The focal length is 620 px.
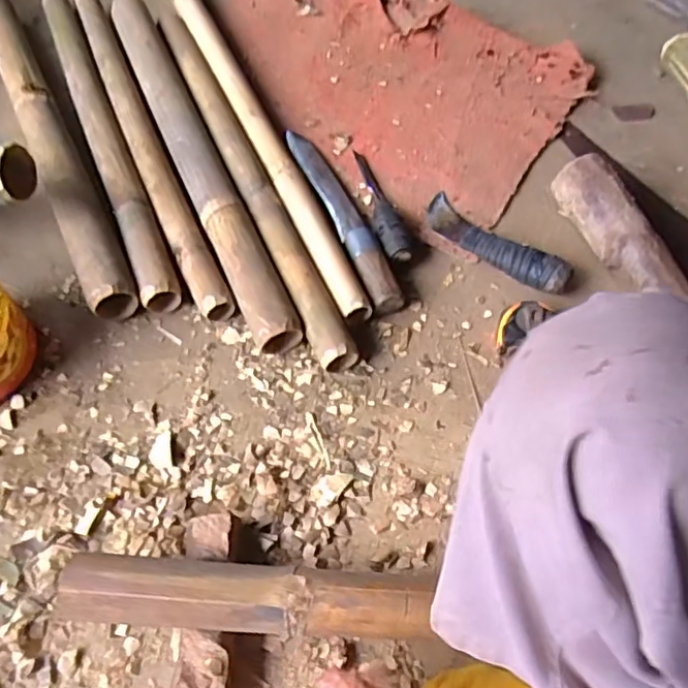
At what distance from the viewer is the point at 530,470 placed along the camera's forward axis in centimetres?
22.2

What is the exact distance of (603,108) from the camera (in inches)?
33.83

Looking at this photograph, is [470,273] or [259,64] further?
[259,64]

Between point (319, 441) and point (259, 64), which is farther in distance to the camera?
point (259, 64)

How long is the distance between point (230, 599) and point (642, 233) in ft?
1.841

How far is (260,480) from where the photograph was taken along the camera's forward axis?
613mm

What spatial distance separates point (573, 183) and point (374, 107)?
1.013 ft

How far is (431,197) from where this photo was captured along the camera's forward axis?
792mm

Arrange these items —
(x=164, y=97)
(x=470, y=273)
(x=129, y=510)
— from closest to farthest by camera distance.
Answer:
(x=129, y=510) < (x=470, y=273) < (x=164, y=97)

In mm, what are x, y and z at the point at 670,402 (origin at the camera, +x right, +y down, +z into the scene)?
(103, 18, 186)

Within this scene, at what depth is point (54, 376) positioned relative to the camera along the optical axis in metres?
0.684

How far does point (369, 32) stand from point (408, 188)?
1.080 feet

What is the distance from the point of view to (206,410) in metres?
0.661

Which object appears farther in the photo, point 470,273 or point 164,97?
point 164,97

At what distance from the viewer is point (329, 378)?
67.4 centimetres

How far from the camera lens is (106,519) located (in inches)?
23.56

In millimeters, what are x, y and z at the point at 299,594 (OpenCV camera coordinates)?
(-35, 202, 496)

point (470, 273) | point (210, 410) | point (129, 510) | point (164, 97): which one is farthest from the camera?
point (164, 97)

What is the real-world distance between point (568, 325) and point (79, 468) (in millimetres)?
548

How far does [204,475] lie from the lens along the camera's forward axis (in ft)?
2.038

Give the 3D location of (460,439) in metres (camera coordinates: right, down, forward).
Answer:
(0.124, 0.100, 0.638)

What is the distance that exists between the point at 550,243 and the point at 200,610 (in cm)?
55.6

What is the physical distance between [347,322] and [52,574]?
376 millimetres
